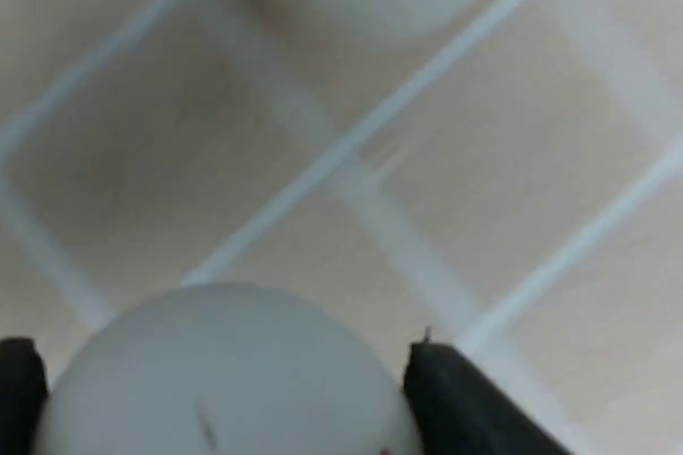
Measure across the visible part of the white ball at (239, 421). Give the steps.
Actual size ≈ 3.7 cm
Opposite edges: (41, 421), (414, 421)
Apparent size = 414 − 41 = 373 px
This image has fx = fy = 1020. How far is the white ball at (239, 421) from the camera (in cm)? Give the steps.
Depth = focal length × actual size / apparent size = 1020 × 3.7 / 373 = 10.1 cm
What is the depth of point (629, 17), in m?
0.193
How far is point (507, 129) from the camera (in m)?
0.190
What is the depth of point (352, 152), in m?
0.188
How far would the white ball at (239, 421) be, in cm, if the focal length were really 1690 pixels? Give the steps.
Depth = focal length × actual size / apparent size = 1690 × 3.7 / 373 = 16.8 cm
